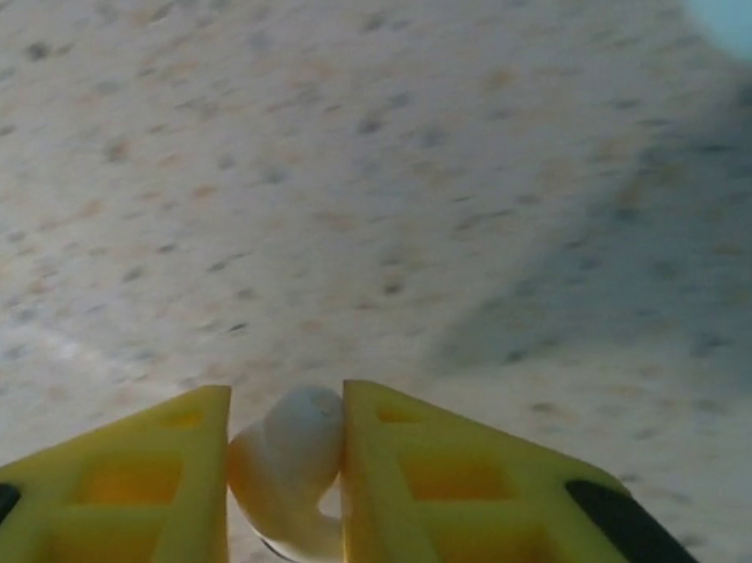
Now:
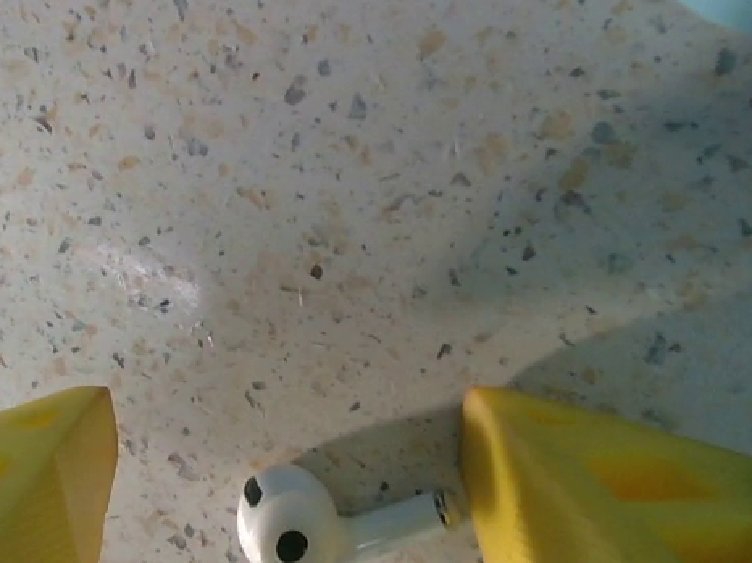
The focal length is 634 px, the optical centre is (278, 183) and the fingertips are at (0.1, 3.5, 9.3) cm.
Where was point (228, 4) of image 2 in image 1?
[305, 43]
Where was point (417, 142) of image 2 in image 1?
[486, 167]
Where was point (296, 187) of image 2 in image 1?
[372, 211]
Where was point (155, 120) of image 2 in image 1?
[232, 150]
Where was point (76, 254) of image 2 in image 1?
[146, 282]
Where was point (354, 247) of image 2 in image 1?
[428, 265]
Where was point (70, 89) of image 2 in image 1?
[142, 122]
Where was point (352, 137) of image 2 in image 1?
[425, 163]
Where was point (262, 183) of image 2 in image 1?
[339, 207]
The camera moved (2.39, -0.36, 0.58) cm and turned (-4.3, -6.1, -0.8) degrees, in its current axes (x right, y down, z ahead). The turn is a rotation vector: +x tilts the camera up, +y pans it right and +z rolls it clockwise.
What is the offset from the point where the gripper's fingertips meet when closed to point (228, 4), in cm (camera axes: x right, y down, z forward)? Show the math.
Match in image 1: (305, 43)
Lens distortion: small
Without the rotation = (305, 43) rotated by (4.3, 6.1, 0.8) degrees = (377, -9)
Disparity in x = 377 - 228 = 149 px
Pixels from centre = 377 - 278 = 99 px
Depth = (focal length * move right - pixels from centre * move ahead) / disparity = (634 * 2.39 - 99 * 0.58) / 149 = (1515.26 - 57.42) / 149 = 1457.84 / 149 = 9.8 cm
Right of the camera = (x - centre x) * depth / focal length = (228 - 278) * 9.8 / 634 = -0.8 cm
Down from the camera = (y - centre y) * depth / focal length = (4 - 183) * 9.8 / 634 = -2.8 cm
From the fingertips = (right, down, depth) - fingertips = (-0.8, -2.8, 9.8) - (0.1, 3.5, 9.3) = (-0.9, -6.3, 0.5) cm
Is that point where the fingertips would close? no
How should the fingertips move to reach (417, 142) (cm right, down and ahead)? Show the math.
Match in image 1: (486, 167)
Lens distortion: small
Without the rotation = (486, 167) rotated by (4.3, 6.1, 0.8) degrees = (566, 121)
Disparity in x = 566 - 417 = 149 px
Pixels from centre = 566 - 278 = 288 px
Depth = (focal length * move right - pixels from centre * move ahead) / disparity = (634 * 2.39 - 288 * 0.58) / 149 = (1515.26 - 167.04) / 149 = 1348.22 / 149 = 9.0 cm
Right of the camera = (x - centre x) * depth / focal length = (417 - 278) * 9.0 / 634 = 2.0 cm
Down from the camera = (y - centre y) * depth / focal length = (142 - 183) * 9.0 / 634 = -0.6 cm
From the fingertips = (right, down, depth) - fingertips = (2.0, -0.6, 9.0) - (0.1, 3.5, 9.3) = (1.9, -4.1, -0.3) cm
Is that point where the fingertips would close? no
